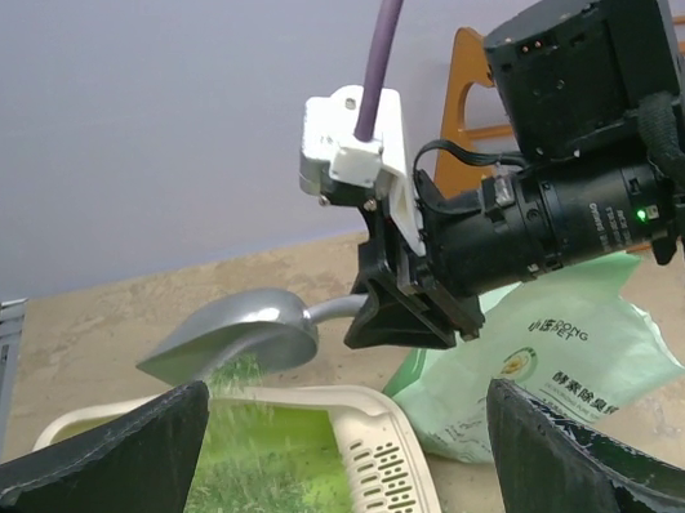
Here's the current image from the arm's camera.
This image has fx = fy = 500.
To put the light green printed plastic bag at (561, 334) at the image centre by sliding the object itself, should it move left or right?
left
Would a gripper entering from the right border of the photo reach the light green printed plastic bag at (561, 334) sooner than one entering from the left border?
yes
